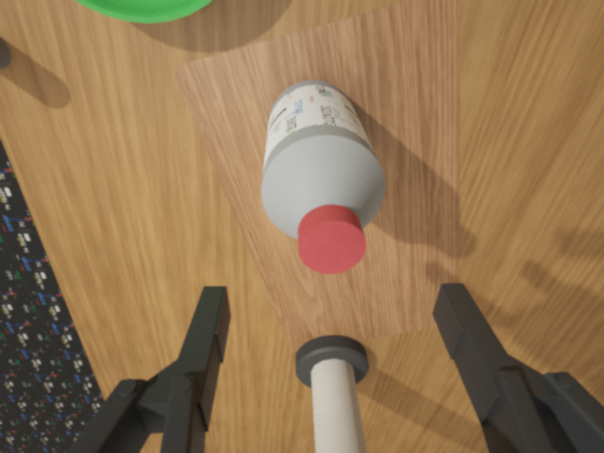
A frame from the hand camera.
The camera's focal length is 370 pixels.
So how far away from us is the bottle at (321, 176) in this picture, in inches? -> 6.8
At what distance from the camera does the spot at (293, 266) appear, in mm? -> 374
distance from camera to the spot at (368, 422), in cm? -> 56.0
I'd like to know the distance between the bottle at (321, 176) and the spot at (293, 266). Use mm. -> 211
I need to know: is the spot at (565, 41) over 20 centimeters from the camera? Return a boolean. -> true
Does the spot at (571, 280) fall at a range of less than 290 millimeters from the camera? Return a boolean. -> false
